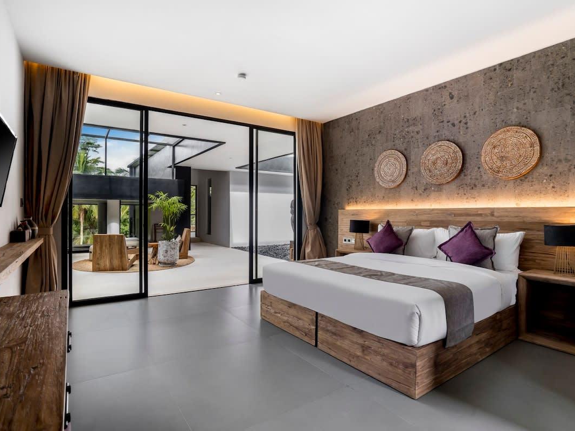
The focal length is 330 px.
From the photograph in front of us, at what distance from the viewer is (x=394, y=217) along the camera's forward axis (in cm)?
491

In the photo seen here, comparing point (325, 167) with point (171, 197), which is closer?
point (325, 167)

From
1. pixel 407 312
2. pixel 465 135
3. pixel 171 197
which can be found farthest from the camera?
pixel 171 197

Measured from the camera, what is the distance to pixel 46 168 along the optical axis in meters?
3.87

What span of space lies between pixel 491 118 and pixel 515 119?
257mm

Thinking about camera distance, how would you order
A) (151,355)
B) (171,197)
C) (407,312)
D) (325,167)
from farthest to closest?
(171,197), (325,167), (151,355), (407,312)

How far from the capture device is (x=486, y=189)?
4004 mm

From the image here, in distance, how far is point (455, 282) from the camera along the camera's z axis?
2.76 meters

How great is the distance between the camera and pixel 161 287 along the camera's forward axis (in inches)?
210

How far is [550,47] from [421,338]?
11.1 feet

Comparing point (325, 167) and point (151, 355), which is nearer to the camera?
point (151, 355)

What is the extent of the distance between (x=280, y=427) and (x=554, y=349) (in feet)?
8.65

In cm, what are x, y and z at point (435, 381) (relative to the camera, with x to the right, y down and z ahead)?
(103, 116, 235)

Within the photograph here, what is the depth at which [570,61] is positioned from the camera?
3.36 meters

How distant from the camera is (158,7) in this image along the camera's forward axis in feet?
9.18

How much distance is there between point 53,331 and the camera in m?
1.37

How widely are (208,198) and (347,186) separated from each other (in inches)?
302

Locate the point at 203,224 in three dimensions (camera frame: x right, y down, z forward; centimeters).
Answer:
(-322, 36, 1268)

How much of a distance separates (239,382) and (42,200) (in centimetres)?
321

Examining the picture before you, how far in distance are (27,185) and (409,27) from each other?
174 inches

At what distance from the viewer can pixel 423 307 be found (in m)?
2.26

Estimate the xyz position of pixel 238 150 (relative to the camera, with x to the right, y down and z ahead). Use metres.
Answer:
(-1.20, -1.58, 8.08)

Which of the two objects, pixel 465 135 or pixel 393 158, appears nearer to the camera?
pixel 465 135
